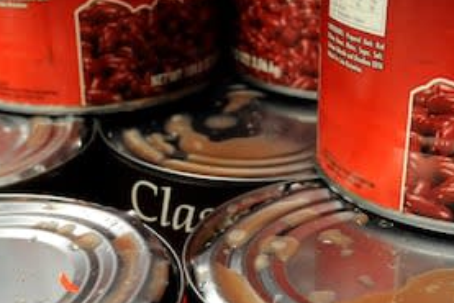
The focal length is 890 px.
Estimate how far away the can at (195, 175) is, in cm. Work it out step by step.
Opposite edges: (101, 199), (315, 131)
True size ≈ 10.8 cm
Size in pixels = sqrt((315 - 101)^2 + (199 - 131)^2) = 225 px
Distance from the camera = focal length * true size / size in pixels = 890 * 10.8 / 225 = 42.7 cm
